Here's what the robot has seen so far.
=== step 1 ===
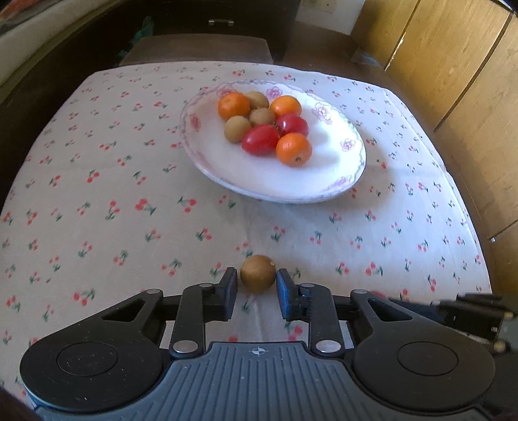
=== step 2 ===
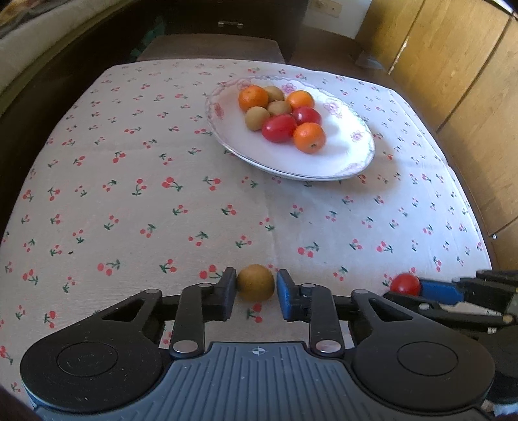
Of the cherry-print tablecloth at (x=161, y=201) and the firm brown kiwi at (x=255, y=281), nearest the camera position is the firm brown kiwi.
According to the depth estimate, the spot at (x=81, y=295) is 138 mm from the camera.
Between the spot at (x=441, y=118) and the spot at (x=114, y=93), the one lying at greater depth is the spot at (x=441, y=118).
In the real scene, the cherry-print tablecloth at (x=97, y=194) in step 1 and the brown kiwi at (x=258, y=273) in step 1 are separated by 158 mm, point to point.
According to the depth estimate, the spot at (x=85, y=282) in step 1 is 145 mm from the camera.
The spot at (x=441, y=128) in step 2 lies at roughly 635 mm from the camera.
